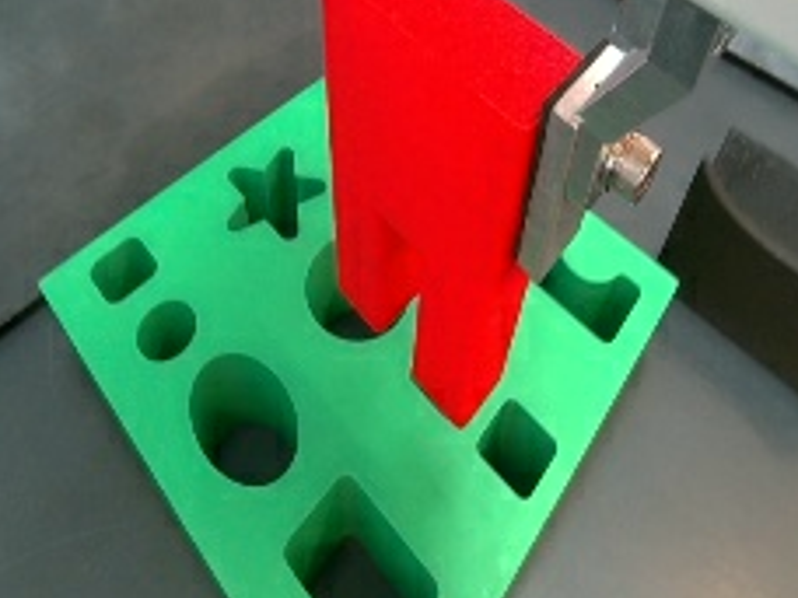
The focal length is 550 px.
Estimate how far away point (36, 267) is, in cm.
31.8
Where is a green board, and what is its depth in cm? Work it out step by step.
Pixel: (211, 319)
Edges: (81, 250), (547, 513)
Size in pixels = √((547 - 81)² + (513 - 250)²) = 535 px
Real size ≈ 24.4 cm
Depth = focal length × real size / size in pixels = 550 × 24.4 / 535 = 25.1 cm
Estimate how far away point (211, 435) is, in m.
0.269
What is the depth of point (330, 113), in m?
0.161
